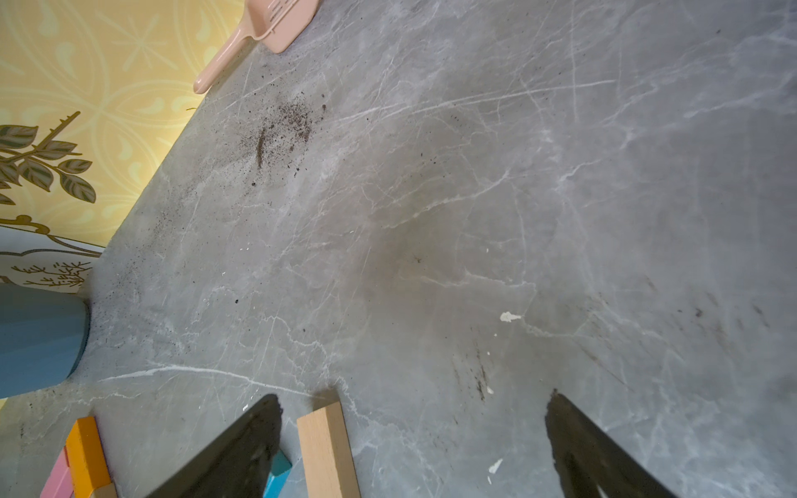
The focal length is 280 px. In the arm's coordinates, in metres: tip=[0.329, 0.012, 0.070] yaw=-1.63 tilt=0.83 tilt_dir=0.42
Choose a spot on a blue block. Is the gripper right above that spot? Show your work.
Blue block: pixel (283, 465)
Spot straight below the gripper: (464, 381)
Offset right in the image ≈ -0.126 m
Offset up in the image ≈ -0.059 m
Image right, in the arm's axes = (cos(yaw), sin(yaw)) = (cos(-1.63), sin(-1.63)) = (-0.059, -0.998)
Image up, in the arm's axes = (-sin(yaw), cos(yaw)) = (0.998, -0.059)
Move = offset right × image right + offset up × image up = -0.126 × (-0.059, -0.998) + (-0.059) × (0.998, -0.059) = (-0.051, 0.129) m
New position = tip + move = (0.329, 0.012) + (-0.051, 0.129) = (0.278, 0.141) m
Length of the move = √((-0.051)² + 0.129²) = 0.139 m
Lined up (within 0.02 m)? 0.139 ≥ 0.02, so no
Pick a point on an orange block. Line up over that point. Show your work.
Orange block: pixel (84, 448)
Spot straight below the gripper: (464, 381)
Offset right in the image ≈ -0.396 m
Offset up in the image ≈ -0.088 m
Image right, in the arm's axes = (cos(yaw), sin(yaw)) = (cos(-1.63), sin(-1.63)) = (-0.059, -0.998)
Image up, in the arm's axes = (-sin(yaw), cos(yaw)) = (0.998, -0.059)
Move = offset right × image right + offset up × image up = -0.396 × (-0.059, -0.998) + (-0.088) × (0.998, -0.059) = (-0.064, 0.400) m
New position = tip + move = (0.329, 0.012) + (-0.064, 0.400) = (0.265, 0.412) m
Length of the move = √((-0.064)² + 0.400²) = 0.405 m
Lined up to begin with (within 0.02 m)? 0.405 ≥ 0.02, so no
